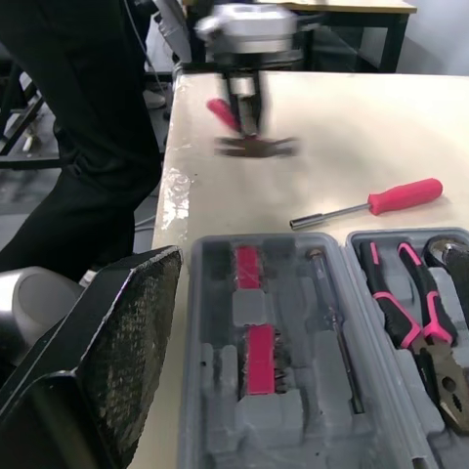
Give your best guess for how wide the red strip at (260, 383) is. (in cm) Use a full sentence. Side to side, the width of the red strip at (260, 383) is about 1.6 centimetres.
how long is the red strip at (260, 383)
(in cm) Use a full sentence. The longest side of the red strip at (260, 383) is approximately 4.5 centimetres.
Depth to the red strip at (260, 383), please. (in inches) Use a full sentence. In this image, the depth of the red strip at (260, 383) is roughly 8.9 inches.
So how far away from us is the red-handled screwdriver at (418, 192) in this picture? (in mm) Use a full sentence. The red-handled screwdriver at (418, 192) sits 387 millimetres from the camera.
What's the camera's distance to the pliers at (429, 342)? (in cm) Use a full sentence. The range from the camera to the pliers at (429, 342) is 25.5 centimetres.
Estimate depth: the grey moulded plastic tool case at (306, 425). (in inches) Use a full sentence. The camera is separated from the grey moulded plastic tool case at (306, 425) by 8.5 inches.
